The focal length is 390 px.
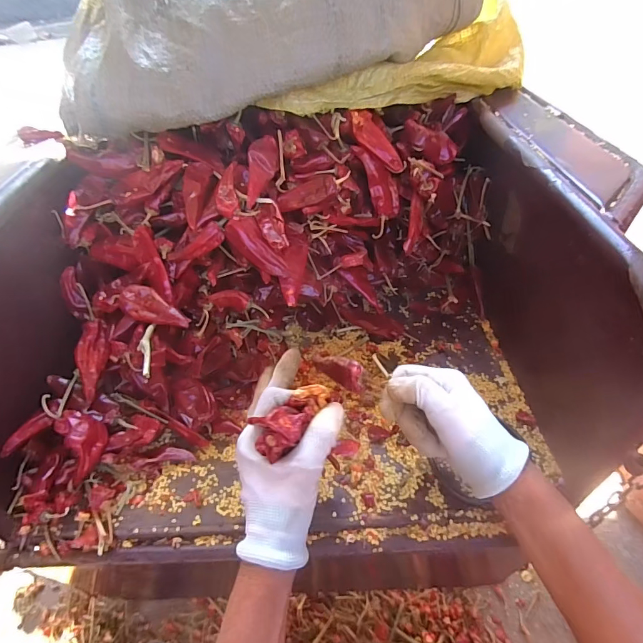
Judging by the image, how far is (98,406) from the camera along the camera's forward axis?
1.399 ft

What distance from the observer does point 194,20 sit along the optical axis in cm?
40.4

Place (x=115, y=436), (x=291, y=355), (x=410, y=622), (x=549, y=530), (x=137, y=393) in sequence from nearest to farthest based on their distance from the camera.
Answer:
1. (x=549, y=530)
2. (x=291, y=355)
3. (x=115, y=436)
4. (x=137, y=393)
5. (x=410, y=622)

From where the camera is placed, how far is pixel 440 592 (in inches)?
26.94

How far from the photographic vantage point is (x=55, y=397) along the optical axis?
415 millimetres

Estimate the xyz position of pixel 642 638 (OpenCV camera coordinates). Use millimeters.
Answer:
(211, 208, 258)

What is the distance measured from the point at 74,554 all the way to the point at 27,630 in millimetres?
499

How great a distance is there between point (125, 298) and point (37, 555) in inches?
9.94

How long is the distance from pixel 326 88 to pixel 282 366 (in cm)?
32.3

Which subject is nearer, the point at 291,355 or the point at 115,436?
the point at 291,355

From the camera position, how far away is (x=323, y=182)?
42.3 centimetres

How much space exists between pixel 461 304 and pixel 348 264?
18.6cm

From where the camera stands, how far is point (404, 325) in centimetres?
53.6

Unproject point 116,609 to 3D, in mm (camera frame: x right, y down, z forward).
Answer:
(-348, 490, 669)

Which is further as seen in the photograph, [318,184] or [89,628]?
[89,628]

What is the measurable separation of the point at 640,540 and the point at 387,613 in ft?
1.60

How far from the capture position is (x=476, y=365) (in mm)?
480

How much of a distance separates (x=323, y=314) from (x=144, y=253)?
0.767 feet

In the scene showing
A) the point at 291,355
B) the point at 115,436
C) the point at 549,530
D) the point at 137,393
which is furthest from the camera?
the point at 137,393

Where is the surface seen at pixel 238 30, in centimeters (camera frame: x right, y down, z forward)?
(-8.5, -29.8, 40.4)

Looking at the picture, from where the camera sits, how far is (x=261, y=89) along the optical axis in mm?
416

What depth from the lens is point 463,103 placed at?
0.51 metres

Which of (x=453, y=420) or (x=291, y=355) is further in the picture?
(x=291, y=355)
